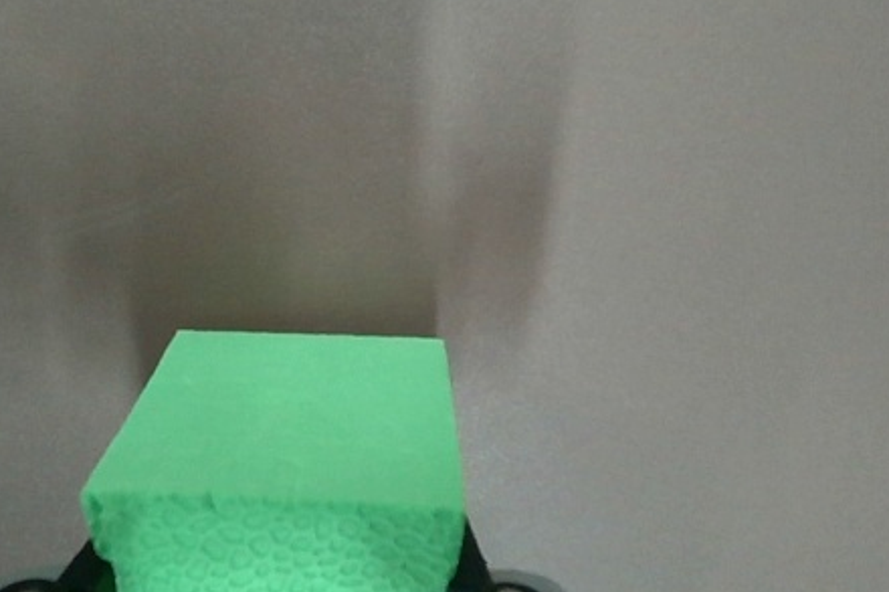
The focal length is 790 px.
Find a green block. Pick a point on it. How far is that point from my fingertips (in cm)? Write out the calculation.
Where the fingertips would meet: pixel (290, 557), depth ≈ 16.4 cm
Green block: pixel (273, 504), depth ≈ 11.7 cm
Ahead = object depth − fingertip depth = 11.7 − 16.4 = -4.7 cm
Right of the fingertips ≈ 0.0 cm
Down from the fingertips ≈ -2.6 cm
Distance = √(ahead² + right² + down²) = √((-4.7)² + 0.0² + (-2.6)²) = 5.4 cm
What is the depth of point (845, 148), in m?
0.171
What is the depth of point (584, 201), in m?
0.173
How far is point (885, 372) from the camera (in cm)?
18.4
